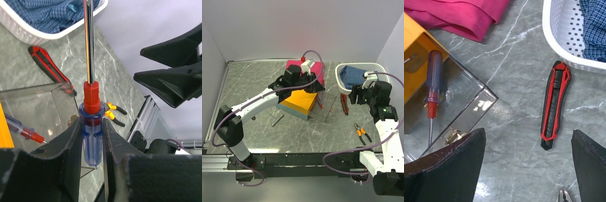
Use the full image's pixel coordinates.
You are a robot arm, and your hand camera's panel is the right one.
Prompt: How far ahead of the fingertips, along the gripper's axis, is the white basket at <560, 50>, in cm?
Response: 18.0

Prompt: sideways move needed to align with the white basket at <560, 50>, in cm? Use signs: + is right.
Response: 4.1

